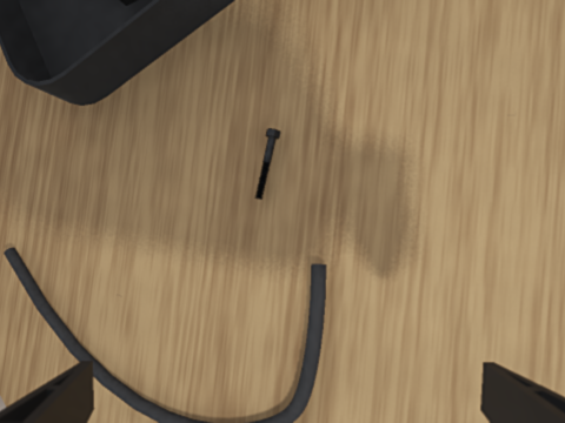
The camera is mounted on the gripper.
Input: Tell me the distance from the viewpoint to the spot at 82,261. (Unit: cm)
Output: 27.3cm
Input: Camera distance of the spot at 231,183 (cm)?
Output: 25.1cm
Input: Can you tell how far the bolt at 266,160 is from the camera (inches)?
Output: 9.5in
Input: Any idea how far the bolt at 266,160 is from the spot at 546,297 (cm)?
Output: 12.7cm
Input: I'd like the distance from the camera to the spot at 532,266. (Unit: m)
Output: 0.208m
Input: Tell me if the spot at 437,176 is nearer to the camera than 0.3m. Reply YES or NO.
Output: YES
